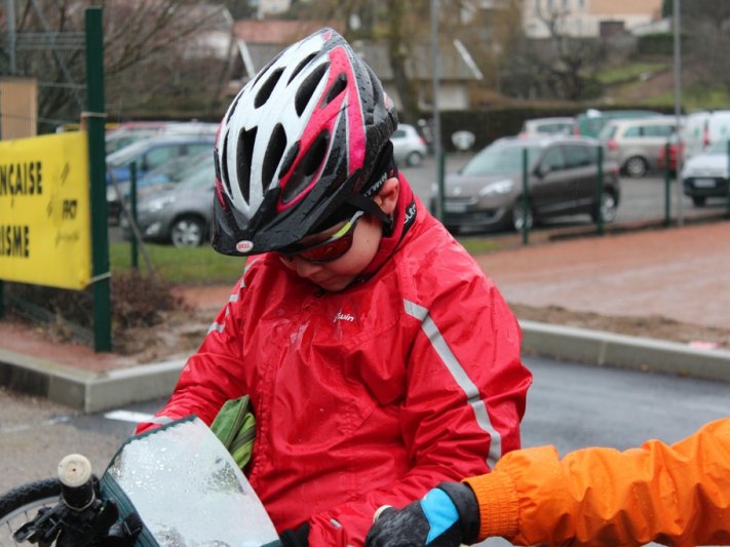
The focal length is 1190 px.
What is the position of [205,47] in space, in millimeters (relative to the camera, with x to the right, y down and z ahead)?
(-3455, -4903, 25826)

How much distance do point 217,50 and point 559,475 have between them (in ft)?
96.4

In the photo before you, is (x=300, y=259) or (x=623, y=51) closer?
(x=300, y=259)

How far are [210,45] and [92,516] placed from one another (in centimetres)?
2771

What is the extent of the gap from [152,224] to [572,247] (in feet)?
21.0

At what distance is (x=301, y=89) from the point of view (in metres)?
2.41

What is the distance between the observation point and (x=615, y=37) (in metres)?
78.4

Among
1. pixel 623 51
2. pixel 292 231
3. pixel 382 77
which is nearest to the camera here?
pixel 292 231

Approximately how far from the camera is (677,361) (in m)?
8.97

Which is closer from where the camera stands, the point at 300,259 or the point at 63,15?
the point at 300,259

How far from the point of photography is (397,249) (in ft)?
8.44

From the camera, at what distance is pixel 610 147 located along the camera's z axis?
36.2m

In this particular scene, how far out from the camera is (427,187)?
3283cm

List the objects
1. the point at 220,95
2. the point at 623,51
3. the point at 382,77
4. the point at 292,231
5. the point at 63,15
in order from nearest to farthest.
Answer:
the point at 292,231 → the point at 63,15 → the point at 220,95 → the point at 382,77 → the point at 623,51

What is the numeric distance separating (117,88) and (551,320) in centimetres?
679

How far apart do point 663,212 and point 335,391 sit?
70.3ft

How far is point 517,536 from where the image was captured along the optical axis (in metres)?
2.25

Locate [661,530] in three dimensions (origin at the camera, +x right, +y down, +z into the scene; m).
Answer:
(0.58, 0.50, 2.34)

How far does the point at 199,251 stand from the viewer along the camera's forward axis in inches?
612

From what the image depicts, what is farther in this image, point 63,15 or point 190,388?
point 63,15

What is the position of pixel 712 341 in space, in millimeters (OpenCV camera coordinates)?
(2765, 540, 9520)

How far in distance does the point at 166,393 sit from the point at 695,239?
13162 mm

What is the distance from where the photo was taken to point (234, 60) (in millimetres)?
39584
